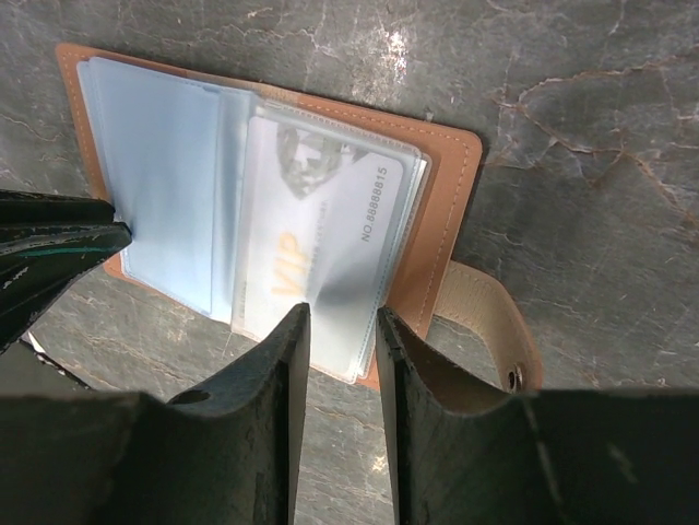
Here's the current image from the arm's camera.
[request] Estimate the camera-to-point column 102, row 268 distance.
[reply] The depth is 21.8 cm.
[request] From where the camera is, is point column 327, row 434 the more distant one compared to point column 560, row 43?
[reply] yes
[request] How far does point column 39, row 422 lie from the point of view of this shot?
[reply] Approximately 3.3 cm.
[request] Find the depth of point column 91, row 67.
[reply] Its depth is about 15.2 cm.
